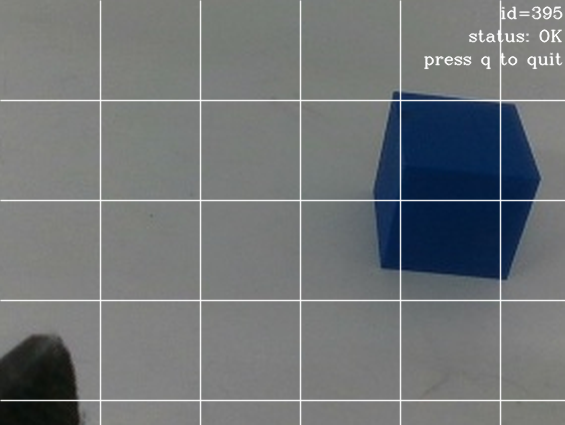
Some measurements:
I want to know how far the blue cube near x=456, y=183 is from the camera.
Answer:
Relative to the camera, the blue cube near x=456, y=183 sits at a depth of 12.9 in.
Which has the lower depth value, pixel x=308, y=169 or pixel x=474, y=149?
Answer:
Comparing pixel x=308, y=169 with pixel x=474, y=149, the nearer to the camera is pixel x=474, y=149.
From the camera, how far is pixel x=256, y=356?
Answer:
Pixel x=256, y=356 appears at a camera distance of 12.5 in.
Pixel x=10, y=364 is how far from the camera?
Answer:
Pixel x=10, y=364 is at a depth of 4.1 in.
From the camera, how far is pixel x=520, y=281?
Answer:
The range from the camera to pixel x=520, y=281 is 14.3 in.
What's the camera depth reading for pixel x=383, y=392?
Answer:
Pixel x=383, y=392 is at a depth of 12.3 in.
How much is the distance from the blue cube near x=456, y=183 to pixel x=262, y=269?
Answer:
A string stretched from the blue cube near x=456, y=183 to pixel x=262, y=269 would measure 3.3 in.
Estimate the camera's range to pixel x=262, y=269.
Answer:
The range from the camera to pixel x=262, y=269 is 13.9 in.
